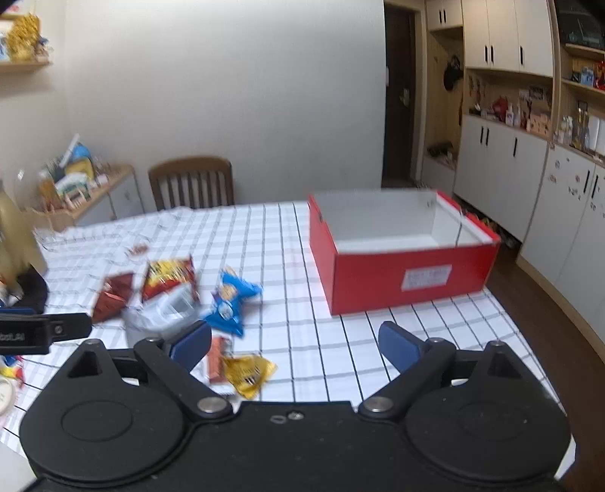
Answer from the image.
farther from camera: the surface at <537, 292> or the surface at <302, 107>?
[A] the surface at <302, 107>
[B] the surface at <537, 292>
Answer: [B]
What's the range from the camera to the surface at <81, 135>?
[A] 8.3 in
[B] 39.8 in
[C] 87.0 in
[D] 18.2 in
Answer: [B]
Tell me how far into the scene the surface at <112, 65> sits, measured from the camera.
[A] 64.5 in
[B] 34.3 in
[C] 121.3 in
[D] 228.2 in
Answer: [B]
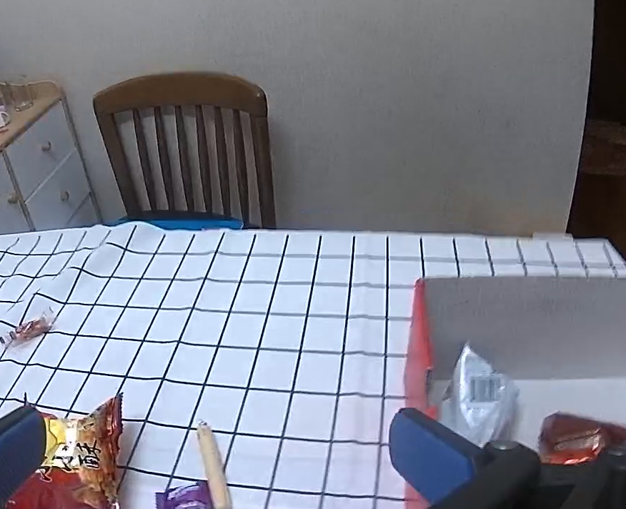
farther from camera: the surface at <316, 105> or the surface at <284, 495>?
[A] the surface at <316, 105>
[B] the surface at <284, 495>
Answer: [A]
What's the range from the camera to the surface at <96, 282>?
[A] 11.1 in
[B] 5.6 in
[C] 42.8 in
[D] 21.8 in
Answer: [D]
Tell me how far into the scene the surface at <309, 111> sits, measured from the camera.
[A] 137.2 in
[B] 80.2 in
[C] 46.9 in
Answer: [C]
